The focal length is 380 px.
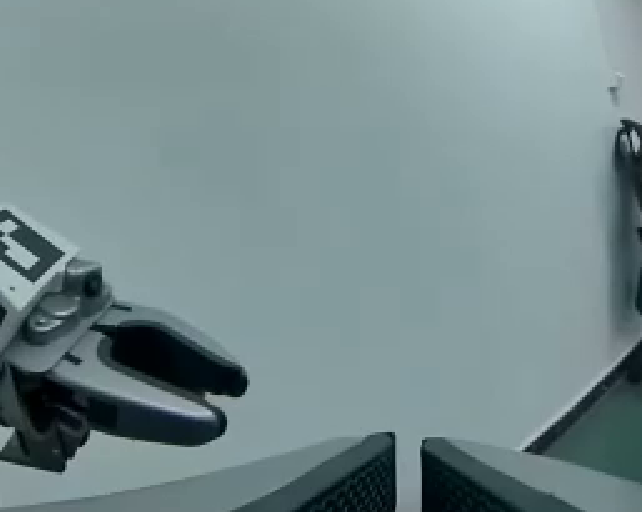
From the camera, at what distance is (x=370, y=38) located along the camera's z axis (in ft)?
2.433

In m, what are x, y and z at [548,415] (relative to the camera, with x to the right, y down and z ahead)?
(0.775, 0.576, 1.107)

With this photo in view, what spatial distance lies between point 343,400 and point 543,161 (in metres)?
0.903

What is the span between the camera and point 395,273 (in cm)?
80.9

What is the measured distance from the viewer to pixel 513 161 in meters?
0.942

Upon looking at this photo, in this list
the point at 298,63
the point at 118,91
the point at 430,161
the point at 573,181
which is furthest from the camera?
the point at 573,181

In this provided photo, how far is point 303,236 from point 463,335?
500mm

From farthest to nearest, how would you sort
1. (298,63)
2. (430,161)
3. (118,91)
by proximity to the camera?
(430,161)
(298,63)
(118,91)

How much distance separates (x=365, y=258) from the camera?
77.6cm

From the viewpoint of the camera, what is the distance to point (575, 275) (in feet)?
3.662

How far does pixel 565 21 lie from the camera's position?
40.83 inches

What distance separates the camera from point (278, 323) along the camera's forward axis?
0.710m

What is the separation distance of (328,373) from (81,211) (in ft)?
1.744

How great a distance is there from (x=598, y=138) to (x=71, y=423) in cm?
161.4

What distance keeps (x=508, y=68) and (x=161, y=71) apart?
35.09 inches

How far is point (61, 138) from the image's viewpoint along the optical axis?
542 millimetres

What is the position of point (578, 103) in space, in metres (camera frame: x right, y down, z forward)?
(0.893, -0.555, 1.080)

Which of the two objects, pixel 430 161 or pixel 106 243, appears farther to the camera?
pixel 430 161

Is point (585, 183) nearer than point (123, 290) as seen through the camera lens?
No

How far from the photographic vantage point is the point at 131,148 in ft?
1.924

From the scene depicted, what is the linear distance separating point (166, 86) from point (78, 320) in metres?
0.494

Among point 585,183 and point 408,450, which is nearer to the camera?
point 408,450

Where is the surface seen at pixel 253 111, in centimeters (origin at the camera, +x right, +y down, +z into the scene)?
(-12.6, -25.8, 66.1)
